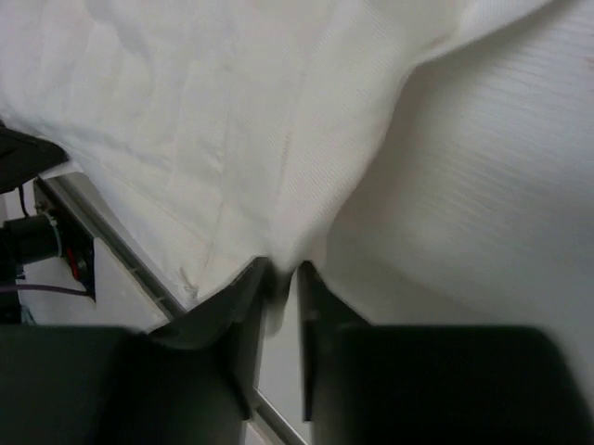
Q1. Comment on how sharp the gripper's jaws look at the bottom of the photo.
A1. The gripper's jaws look blurry and out of focus.

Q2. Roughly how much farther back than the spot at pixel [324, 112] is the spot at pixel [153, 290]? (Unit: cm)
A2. 25.9 centimeters

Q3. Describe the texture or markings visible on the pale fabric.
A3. The pale fabric has a fine woven texture with faint crease lines across it.

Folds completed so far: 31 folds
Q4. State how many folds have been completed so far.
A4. 31 folds have been completed so far.

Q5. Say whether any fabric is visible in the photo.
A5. Yes, a piece of pale fabric is visible.

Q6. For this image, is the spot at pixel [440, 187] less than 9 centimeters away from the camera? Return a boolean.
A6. false

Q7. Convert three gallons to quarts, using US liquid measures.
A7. 12 quarts

